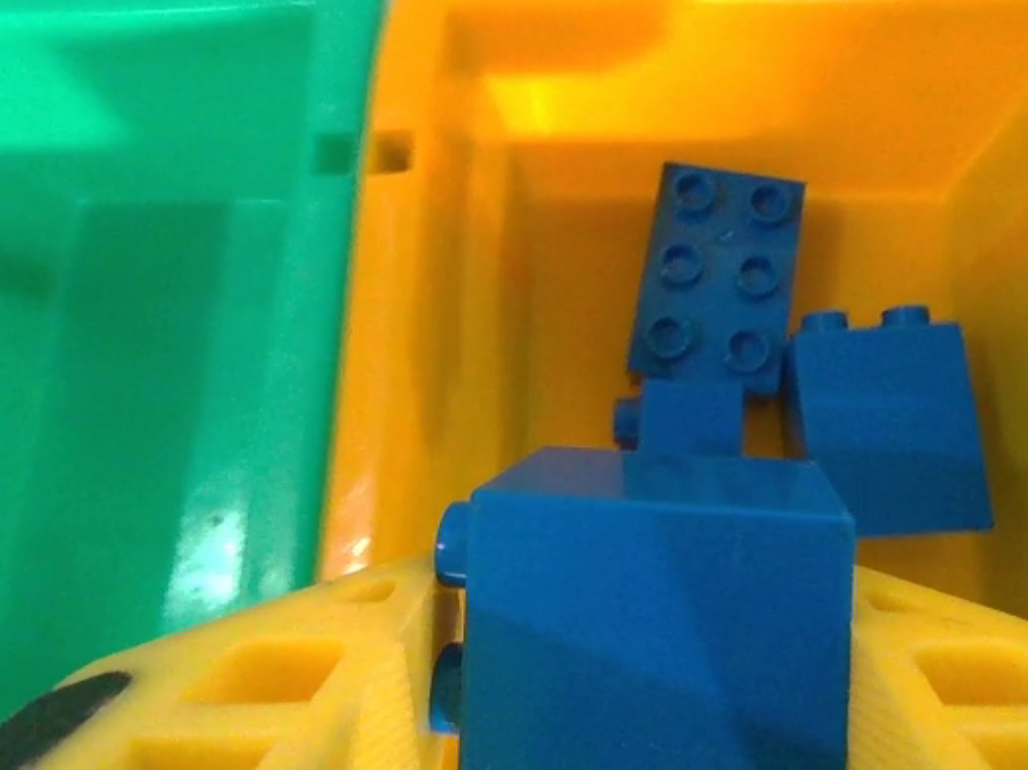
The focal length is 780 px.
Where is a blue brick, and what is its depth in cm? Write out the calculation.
Pixel: (660, 600)
Opposite edges: (465, 608), (849, 612)
Size in pixels = sqrt((849 - 465)^2 + (612 - 608)^2) = 384 px
Physical size: about 3.7 cm
Depth = focal length * physical size / size in pixels = 780 * 3.7 / 384 = 7.5 cm
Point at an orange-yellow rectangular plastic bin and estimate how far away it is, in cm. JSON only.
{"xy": [981, 107], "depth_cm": 14.3}
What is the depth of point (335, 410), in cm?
10.6
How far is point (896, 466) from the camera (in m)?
0.14
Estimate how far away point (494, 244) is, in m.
0.15
